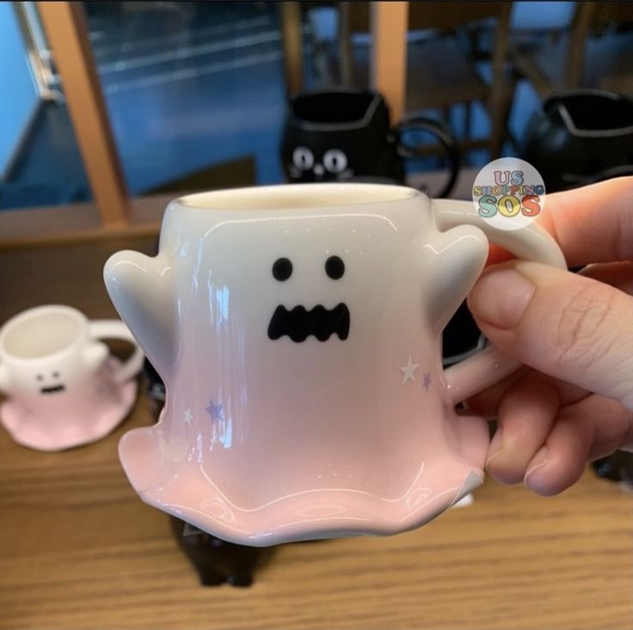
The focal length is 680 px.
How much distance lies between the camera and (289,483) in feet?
0.81

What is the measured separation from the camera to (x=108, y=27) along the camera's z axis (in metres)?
0.63

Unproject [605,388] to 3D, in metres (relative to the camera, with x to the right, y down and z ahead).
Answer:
(0.12, 0.03, 0.29)

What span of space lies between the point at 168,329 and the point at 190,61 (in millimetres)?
656

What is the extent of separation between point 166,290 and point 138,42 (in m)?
0.55

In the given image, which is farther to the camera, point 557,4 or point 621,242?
point 557,4

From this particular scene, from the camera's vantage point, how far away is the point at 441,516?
0.46 metres

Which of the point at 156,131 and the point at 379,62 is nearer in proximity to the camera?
the point at 379,62

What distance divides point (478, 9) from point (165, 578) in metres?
0.51

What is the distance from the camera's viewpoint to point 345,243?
232 millimetres

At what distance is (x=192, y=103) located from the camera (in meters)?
0.89

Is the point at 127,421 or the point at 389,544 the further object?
the point at 127,421

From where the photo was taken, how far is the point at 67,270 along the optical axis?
597mm

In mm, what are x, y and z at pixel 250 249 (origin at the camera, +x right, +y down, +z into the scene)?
(-22, -22, 231)

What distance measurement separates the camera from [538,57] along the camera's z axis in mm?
598

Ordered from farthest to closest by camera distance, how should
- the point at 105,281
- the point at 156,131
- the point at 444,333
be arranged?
the point at 156,131 → the point at 444,333 → the point at 105,281

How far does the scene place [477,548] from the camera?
1.46ft

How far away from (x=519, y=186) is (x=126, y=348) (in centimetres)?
42

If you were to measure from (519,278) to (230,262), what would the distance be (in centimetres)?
13

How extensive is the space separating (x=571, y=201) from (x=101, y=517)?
1.19 feet

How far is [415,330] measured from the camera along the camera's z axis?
0.25m

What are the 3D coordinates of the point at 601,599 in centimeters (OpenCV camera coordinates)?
(17, 17, 42)

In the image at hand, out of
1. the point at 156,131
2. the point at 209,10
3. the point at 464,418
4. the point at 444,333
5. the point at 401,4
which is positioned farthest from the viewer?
the point at 156,131
